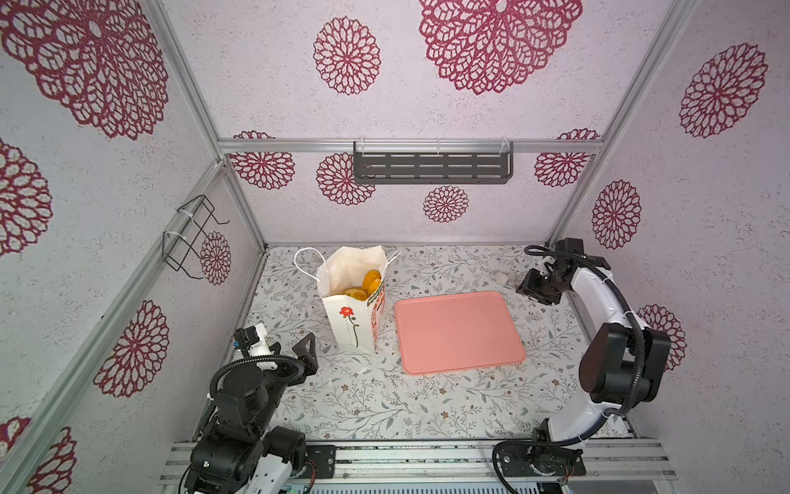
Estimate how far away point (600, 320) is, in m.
0.538
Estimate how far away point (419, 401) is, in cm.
85.6
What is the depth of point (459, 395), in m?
0.867
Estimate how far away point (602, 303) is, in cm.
54.8
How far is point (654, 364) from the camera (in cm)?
47.4
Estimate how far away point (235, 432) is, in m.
0.480
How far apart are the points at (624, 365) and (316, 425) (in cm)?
71.2
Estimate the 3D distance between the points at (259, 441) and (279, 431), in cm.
22.4
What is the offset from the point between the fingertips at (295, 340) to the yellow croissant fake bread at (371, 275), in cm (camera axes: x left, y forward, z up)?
-14.8, 27.7, 14.1
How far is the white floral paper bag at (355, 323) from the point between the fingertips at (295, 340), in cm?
19.6
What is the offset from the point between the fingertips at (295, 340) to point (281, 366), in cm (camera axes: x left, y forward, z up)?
-0.6, -10.2, -2.7
